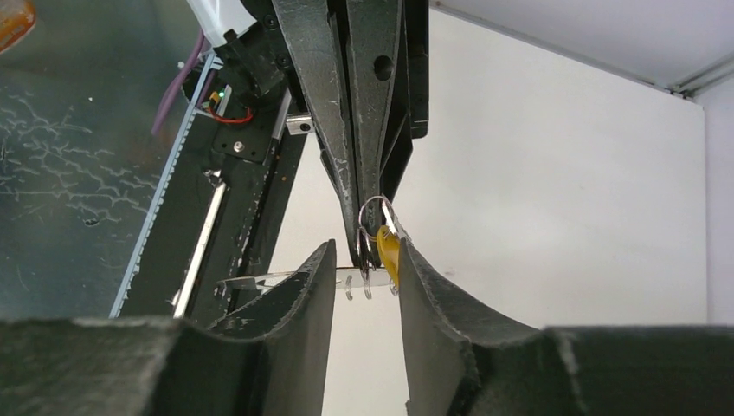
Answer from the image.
**i need the depth for pixel x=252, y=82
Measure in centimetres.**
41.2cm

**depth from camera for the spot @ x=387, y=247
Measure in centimetres.**
15.1cm

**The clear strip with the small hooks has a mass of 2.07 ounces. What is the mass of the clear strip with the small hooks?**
The clear strip with the small hooks has a mass of 2.07 ounces.

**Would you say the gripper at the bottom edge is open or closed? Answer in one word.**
Open

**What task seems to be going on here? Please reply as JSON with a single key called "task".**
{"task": "handling a small item on a metal ring at a rail with hooks"}

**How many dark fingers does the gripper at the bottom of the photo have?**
Two fingers

